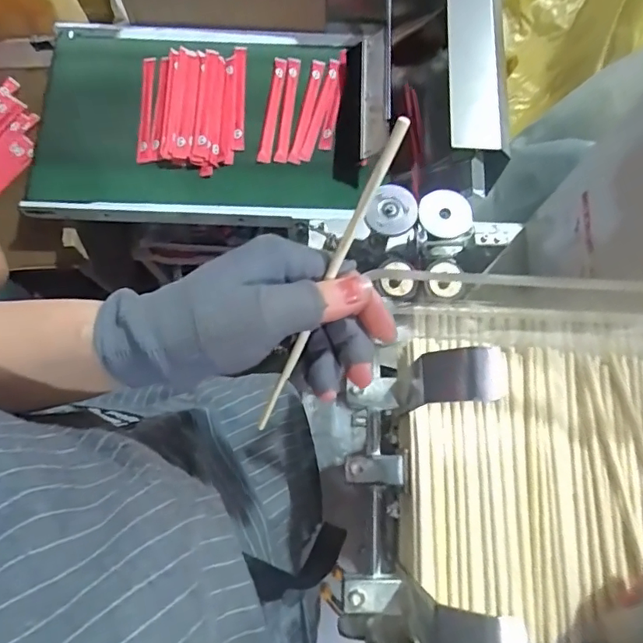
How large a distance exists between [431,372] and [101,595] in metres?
0.195

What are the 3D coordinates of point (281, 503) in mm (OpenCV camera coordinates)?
(-32, 144, 412)

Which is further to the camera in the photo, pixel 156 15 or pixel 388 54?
pixel 156 15

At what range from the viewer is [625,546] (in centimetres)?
36.2

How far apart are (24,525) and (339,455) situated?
697 millimetres

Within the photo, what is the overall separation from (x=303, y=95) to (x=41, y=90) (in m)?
0.614

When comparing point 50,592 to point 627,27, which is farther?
point 627,27

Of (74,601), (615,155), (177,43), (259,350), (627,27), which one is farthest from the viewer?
(627,27)

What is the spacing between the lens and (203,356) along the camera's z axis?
9.47 inches

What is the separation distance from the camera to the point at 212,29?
1055mm

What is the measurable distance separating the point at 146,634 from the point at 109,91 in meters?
1.119

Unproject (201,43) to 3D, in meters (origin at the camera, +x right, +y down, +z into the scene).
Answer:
(-0.241, -0.557, 1.045)

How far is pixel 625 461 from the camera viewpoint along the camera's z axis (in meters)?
0.379

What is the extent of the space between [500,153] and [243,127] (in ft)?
1.594

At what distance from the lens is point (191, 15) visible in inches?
42.37

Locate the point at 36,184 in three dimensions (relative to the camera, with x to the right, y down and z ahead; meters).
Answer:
(-0.555, -0.267, 1.019)

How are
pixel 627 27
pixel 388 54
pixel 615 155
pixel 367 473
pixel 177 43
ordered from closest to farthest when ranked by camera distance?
pixel 367 473, pixel 615 155, pixel 388 54, pixel 177 43, pixel 627 27

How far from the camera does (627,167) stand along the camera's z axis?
0.626 m

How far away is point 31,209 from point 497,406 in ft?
3.146

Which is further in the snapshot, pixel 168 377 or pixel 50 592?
pixel 168 377

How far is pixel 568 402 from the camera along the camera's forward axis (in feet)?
1.247

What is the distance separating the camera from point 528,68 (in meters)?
1.780

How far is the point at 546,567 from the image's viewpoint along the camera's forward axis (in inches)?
13.71
